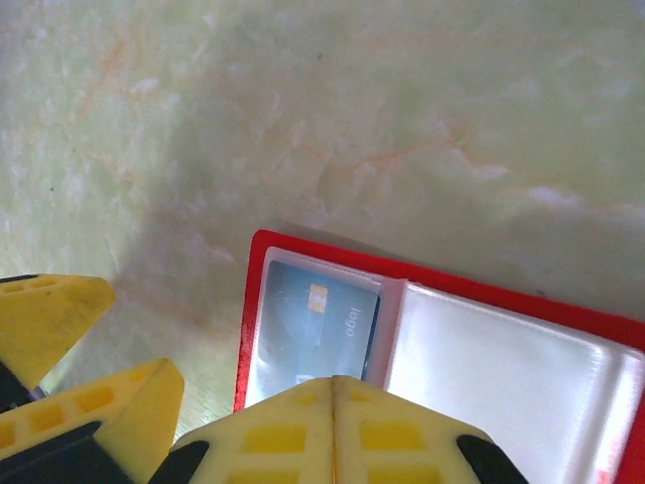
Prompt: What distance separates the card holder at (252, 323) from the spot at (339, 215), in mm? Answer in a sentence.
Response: They're about 69 mm apart.

